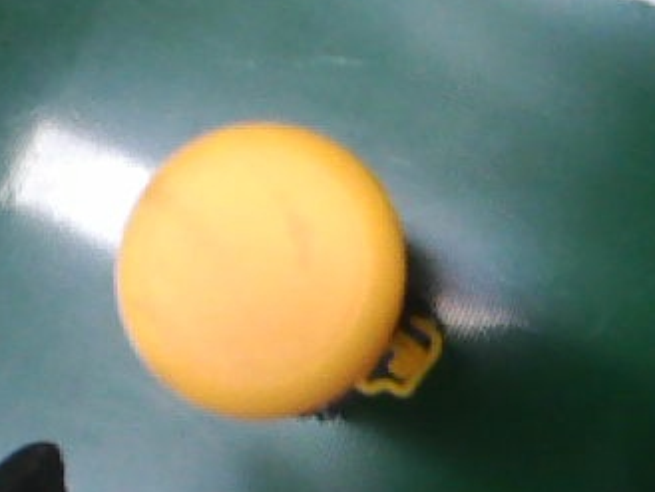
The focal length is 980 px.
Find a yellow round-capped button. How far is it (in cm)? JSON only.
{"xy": [263, 257], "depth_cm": 12.4}
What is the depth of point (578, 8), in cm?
20.3
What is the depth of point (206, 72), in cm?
20.8
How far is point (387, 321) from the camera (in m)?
0.126
